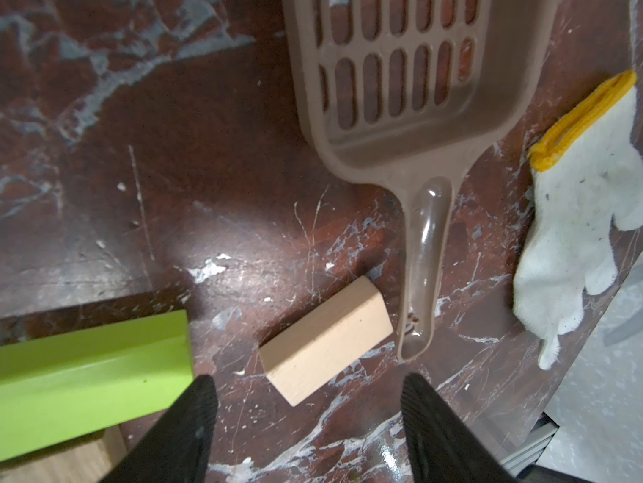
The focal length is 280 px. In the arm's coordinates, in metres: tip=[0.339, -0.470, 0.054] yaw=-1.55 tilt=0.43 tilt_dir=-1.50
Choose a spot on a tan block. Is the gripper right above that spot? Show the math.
Tan block: at (329, 339)
Where the gripper would land: (273, 314)
Error right in the image ~ 0.019 m
Error up in the image ~ -0.007 m
Image right, in the arm's axes = (cos(yaw), sin(yaw)) = (cos(-1.55), sin(-1.55)) = (0.021, -1.000)
Image up, in the arm's axes = (-sin(yaw), cos(yaw)) = (1.000, 0.021)
Move = error right * image right + error up * image up = 0.019 * (0.021, -1.000) + (-0.007) * (1.000, 0.021) = (-0.007, -0.019) m
Target = tip + move = (0.339, -0.470) + (-0.007, -0.019) = (0.332, -0.489) m
Length of the move = sqrt((-0.007)**2 + (-0.019)**2) = 0.02025 m
Lined up (within 0.02 m)? 0.02025 >= 0.02, so no
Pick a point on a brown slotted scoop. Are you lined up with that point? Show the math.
Brown slotted scoop: at (402, 116)
Where the gripper would land: (273, 314)
Error right in the image ~ 0.056 m
Error up in the image ~ 0.075 m
Image right, in the arm's axes = (cos(yaw), sin(yaw)) = (cos(-1.55), sin(-1.55)) = (0.021, -1.000)
Image up, in the arm's axes = (-sin(yaw), cos(yaw)) = (1.000, 0.021)
Move = error right * image right + error up * image up = 0.056 * (0.021, -1.000) + 0.075 * (1.000, 0.021) = (0.076, -0.054) m
Target = tip + move = (0.339, -0.470) + (0.076, -0.054) = (0.415, -0.524) m
Length of the move = sqrt(0.076**2 + (-0.054)**2) = 0.093 m
Lined up (within 0.02 m)? 0.093 >= 0.02, so no
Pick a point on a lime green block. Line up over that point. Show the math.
Lime green block: at (27, 395)
Where the gripper would land: (273, 314)
Error right in the image ~ -0.078 m
Error up in the image ~ 0.012 m, after correcting for the viewing angle (in raw pixels, the point is below the landing spot)
Image right, in the arm's axes = (cos(yaw), sin(yaw)) = (cos(-1.55), sin(-1.55)) = (0.021, -1.000)
Image up, in the arm's axes = (-sin(yaw), cos(yaw)) = (1.000, 0.021)
Move = error right * image right + error up * image up = -0.078 * (0.021, -1.000) + 0.012 * (1.000, 0.021) = (0.010, 0.078) m
Target = tip + move = (0.339, -0.470) + (0.010, 0.078) = (0.349, -0.392) m
Length of the move = sqrt(0.010**2 + 0.078**2) = 0.079 m
Lined up before moving (within 0.02 m)? 0.079 >= 0.02, so no
